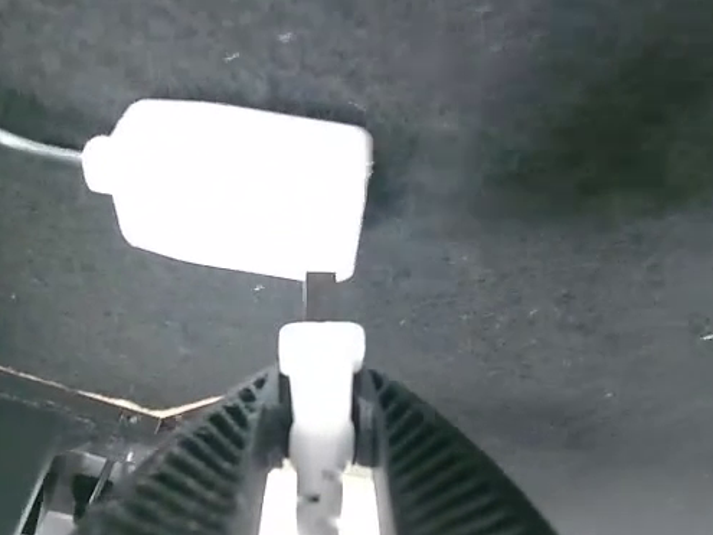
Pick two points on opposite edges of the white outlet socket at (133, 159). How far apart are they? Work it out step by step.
Real span: about 2.8 cm
Endpoints: (121, 233), (143, 99)
Span in pixels = sqrt((143 - 121)^2 + (233 - 99)^2) = 136 px
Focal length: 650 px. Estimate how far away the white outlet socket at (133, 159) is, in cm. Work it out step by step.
Depth = focal length * real span / span in pixels = 650 * 2.8 / 136 = 13.4 cm
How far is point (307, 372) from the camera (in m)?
0.122
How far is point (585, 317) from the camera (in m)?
0.170
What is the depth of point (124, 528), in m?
0.089
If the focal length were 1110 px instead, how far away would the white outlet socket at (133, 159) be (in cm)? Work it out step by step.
Depth = focal length * real span / span in pixels = 1110 * 2.8 / 136 = 22.9 cm
